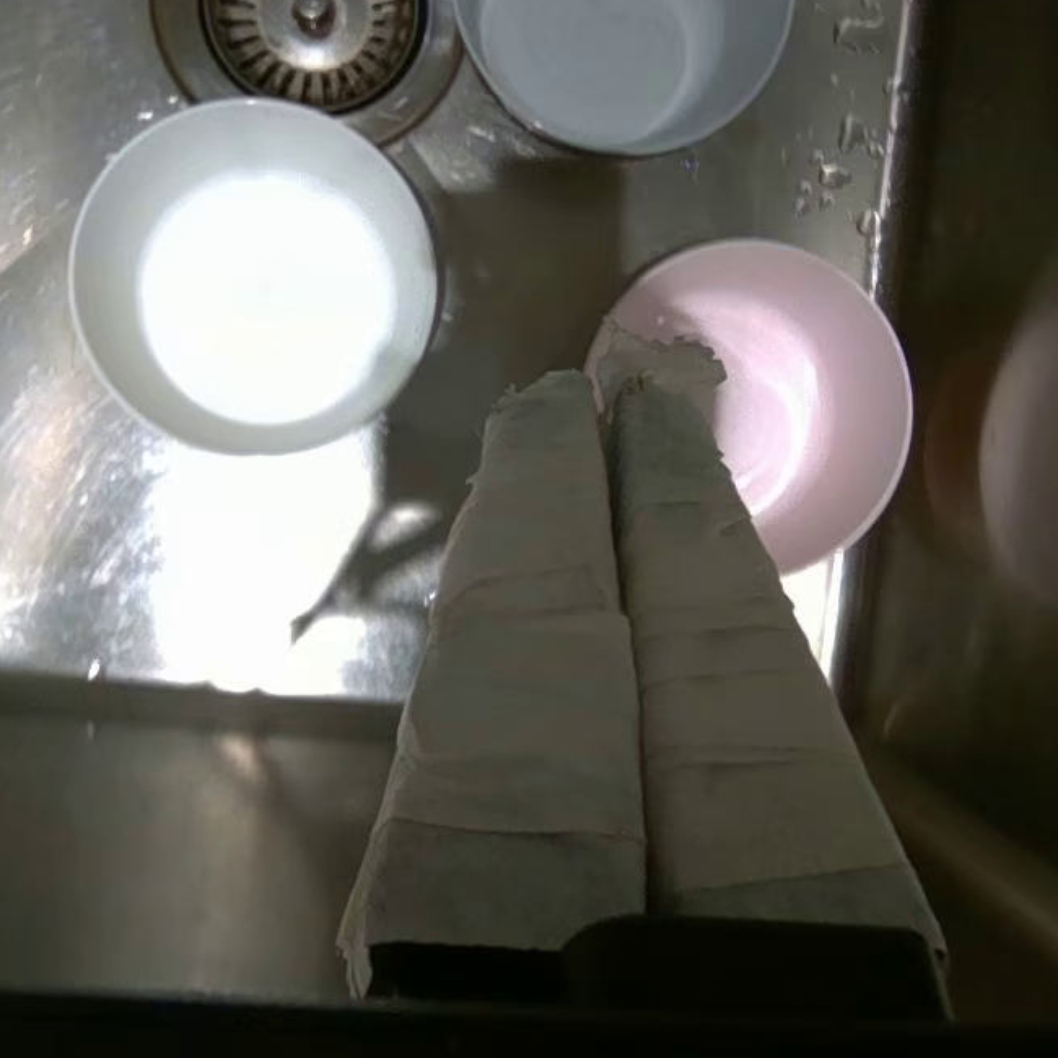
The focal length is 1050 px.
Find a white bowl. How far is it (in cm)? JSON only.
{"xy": [254, 279], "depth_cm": 39.6}
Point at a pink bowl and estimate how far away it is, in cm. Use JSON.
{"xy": [809, 393], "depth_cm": 44.1}
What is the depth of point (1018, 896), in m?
0.309
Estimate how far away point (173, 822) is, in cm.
33.9
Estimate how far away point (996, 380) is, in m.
0.363
